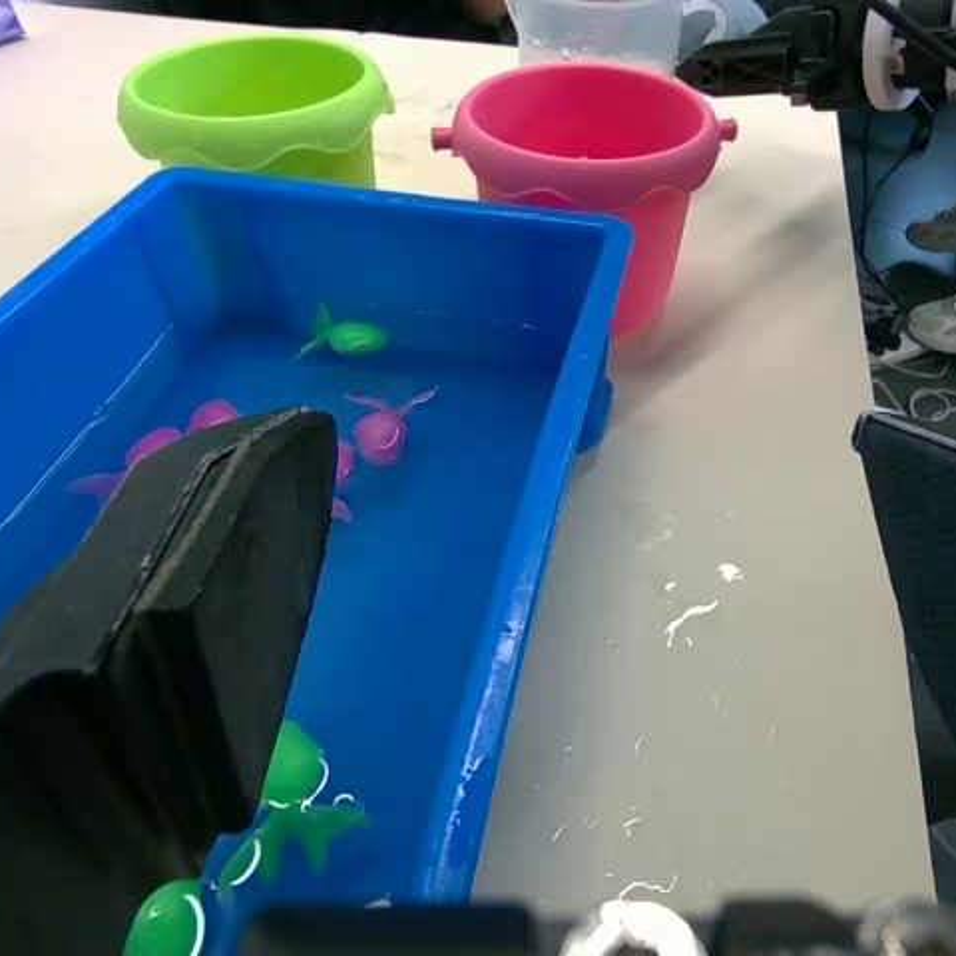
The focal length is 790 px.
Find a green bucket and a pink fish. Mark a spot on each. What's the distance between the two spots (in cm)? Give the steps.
Green bucket: pixel (194, 118), depth: about 30.8 cm
Pink fish: pixel (381, 433), depth: about 28.6 cm
Difference across the image: about 15.0 cm
Depth difference = 30.8 - 28.6 = 2.2 cm
Total distance = sqrt(difference across the image^2 + depth difference^2) = sqrt(15.0^2 + 2.2^2) = 15.2 cm
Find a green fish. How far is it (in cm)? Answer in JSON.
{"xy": [349, 337], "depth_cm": 32.3}
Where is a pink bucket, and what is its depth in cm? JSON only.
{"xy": [592, 138], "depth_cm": 38.1}
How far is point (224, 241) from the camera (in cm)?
31.3
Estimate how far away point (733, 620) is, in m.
0.249
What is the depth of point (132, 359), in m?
0.292
